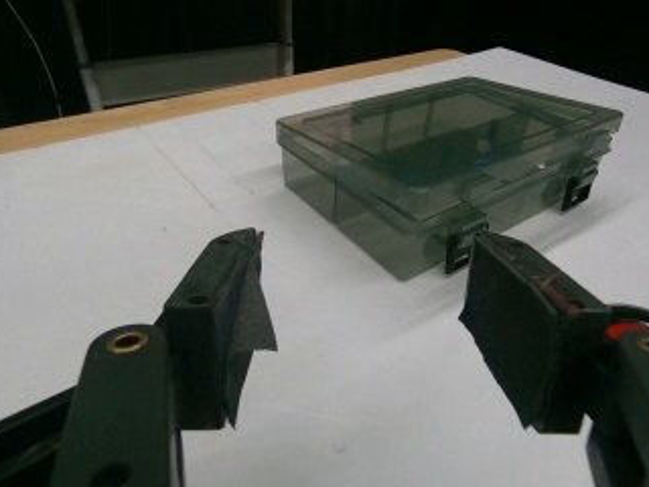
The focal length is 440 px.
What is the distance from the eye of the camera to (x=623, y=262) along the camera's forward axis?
0.865 feet

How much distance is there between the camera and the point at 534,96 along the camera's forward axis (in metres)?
0.331

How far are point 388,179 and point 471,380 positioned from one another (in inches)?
3.95

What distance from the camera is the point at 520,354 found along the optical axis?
0.265ft

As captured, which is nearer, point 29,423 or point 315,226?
point 29,423

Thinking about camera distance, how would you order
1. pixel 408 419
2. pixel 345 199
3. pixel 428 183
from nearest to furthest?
pixel 408 419 < pixel 428 183 < pixel 345 199

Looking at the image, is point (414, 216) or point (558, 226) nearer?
point (414, 216)

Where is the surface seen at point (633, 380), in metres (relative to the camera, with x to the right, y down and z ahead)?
(0.043, 0.019, 0.061)

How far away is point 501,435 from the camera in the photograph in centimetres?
17.3

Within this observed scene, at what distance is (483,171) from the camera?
22.8cm

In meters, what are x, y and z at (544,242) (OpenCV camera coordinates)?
(0.138, -0.001, 0.276)

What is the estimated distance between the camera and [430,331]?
0.213m

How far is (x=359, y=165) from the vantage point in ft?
0.759

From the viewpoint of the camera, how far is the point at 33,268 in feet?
0.765

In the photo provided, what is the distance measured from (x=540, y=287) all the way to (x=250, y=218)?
22.2 cm

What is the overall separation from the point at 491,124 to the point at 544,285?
10.79 inches

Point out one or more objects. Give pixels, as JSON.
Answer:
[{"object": "case", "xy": [453, 165]}]

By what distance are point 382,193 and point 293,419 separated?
4.53 inches
